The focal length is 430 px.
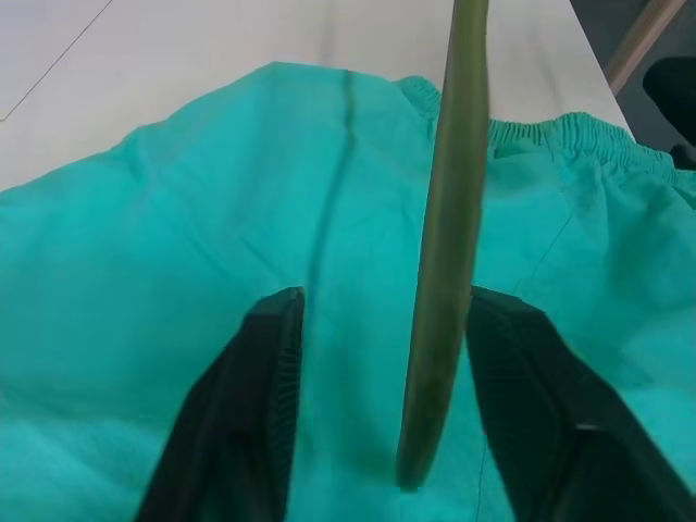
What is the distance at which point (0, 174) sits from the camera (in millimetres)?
196

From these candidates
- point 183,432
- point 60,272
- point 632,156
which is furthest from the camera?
point 632,156

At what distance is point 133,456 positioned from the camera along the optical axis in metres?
0.106

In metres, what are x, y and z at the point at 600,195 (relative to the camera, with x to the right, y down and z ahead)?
(0.121, -0.032, 0.203)

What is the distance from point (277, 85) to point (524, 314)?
0.543ft

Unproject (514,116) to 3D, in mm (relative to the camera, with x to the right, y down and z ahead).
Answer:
(110, -97, 282)

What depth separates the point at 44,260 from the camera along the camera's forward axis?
15.3 centimetres

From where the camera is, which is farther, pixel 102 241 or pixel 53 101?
pixel 53 101

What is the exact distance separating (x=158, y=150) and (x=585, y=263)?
0.189m

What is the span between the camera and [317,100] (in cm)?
19.6

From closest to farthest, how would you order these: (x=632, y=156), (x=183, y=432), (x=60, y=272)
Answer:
(x=183, y=432) < (x=60, y=272) < (x=632, y=156)

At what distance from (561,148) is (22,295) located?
24.5 centimetres

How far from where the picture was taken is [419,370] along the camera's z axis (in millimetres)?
85

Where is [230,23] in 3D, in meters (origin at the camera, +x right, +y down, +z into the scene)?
(-0.084, -0.171, 0.303)

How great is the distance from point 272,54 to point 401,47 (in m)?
0.096

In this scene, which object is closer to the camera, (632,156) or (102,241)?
(102,241)

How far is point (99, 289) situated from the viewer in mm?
150

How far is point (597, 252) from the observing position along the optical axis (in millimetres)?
187

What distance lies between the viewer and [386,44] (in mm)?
314

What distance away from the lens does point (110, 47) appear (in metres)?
0.269

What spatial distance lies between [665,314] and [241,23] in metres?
0.310

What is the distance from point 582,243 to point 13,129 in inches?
11.07

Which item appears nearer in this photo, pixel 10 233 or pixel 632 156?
pixel 10 233
